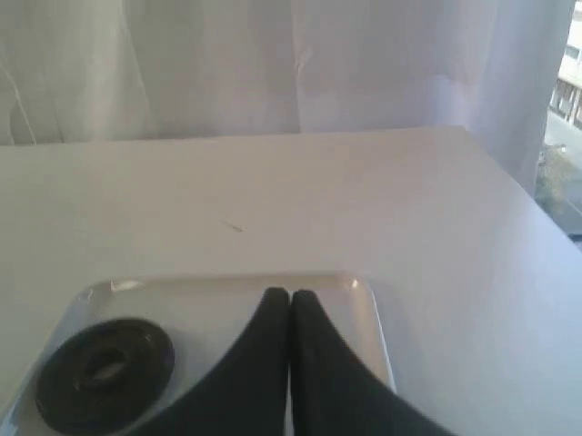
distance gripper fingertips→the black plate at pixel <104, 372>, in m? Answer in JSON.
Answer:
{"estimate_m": 0.262}
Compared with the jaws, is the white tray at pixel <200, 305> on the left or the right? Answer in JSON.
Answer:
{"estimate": "left"}
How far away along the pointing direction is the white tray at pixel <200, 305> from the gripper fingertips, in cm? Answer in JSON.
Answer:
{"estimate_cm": 23.3}
